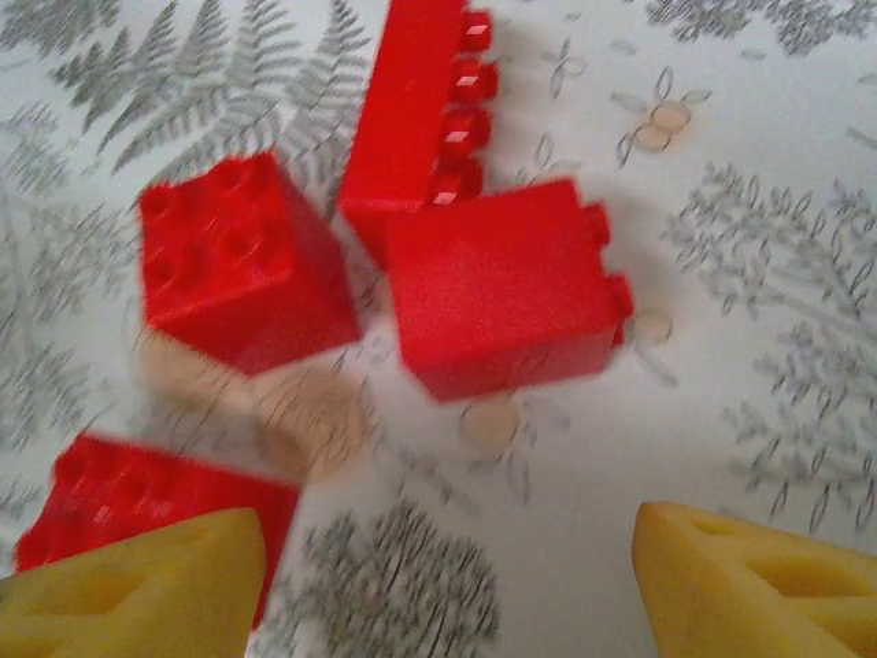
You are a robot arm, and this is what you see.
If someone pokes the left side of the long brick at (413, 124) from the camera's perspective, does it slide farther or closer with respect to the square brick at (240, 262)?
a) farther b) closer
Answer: a
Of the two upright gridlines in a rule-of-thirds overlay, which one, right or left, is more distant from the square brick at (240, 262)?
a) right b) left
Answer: a
